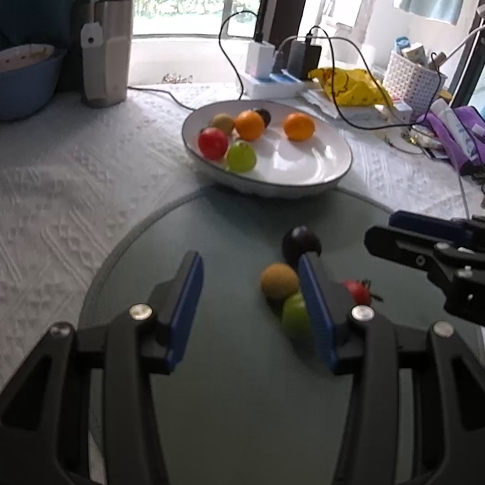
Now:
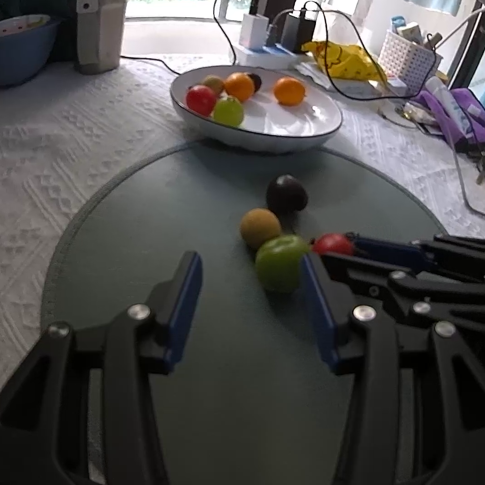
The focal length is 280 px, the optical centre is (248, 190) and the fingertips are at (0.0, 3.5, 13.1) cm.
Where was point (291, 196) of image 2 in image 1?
[306, 246]
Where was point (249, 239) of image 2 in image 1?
[269, 294]
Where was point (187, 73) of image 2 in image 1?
[197, 111]
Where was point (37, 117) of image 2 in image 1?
[47, 159]
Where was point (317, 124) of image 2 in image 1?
[328, 166]
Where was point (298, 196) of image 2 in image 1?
[312, 246]
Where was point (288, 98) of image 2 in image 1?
[297, 134]
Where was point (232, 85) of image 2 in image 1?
[242, 124]
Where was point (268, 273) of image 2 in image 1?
[291, 322]
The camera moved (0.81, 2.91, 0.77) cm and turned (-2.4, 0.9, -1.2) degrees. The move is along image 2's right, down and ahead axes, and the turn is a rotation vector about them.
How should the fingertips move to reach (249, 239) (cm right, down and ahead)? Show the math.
Match in image 1: (269, 294)
Lens distortion: too large to triangulate
Depth by eye ≈ 16.1 cm
Right of the camera = (x − centre x) × depth ÷ focal length = (249 − 248) × 16.1 ÷ 280 = 0.1 cm
Down from the camera = (y − centre y) × depth ÷ focal length = (239 − 190) × 16.1 ÷ 280 = 2.8 cm
From the fingertips = (right, down, depth) − fingertips = (0.1, 2.8, 16.1) − (0.0, 3.5, 13.1) = (0.1, -0.7, 3.0) cm
Between the fingers? no
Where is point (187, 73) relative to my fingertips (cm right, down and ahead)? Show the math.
Match in image 1: (197, 111)
Lens distortion: too large to triangulate
Depth by eye ≈ 28.8 cm
Right of the camera ≈ -6.8 cm
Down from the camera ≈ -13.1 cm
From the fingertips = (right, down, depth) − fingertips = (-6.8, -13.1, 28.8) − (0.0, 3.5, 13.1) = (-6.8, -16.6, 15.7) cm
Between the fingers? no
